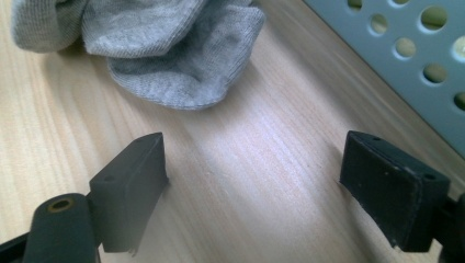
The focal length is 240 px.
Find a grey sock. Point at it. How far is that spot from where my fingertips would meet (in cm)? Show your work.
Where the fingertips would meet: at (250, 145), depth: about 11.2 cm
Grey sock: at (183, 79), depth: about 10.6 cm
Forward = object depth - fingertip depth = 10.6 - 11.2 = -0.6 cm
Right of the fingertips: about -3.0 cm
Down from the fingertips: about -3.0 cm
Straight-line distance = sqrt(forward^2 + right^2 + down^2) = sqrt((-0.6)^2 + (-3.0)^2 + (-3.0)^2) = 4.3 cm
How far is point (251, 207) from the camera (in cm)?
9.9
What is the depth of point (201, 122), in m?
0.113
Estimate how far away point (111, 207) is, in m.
0.061
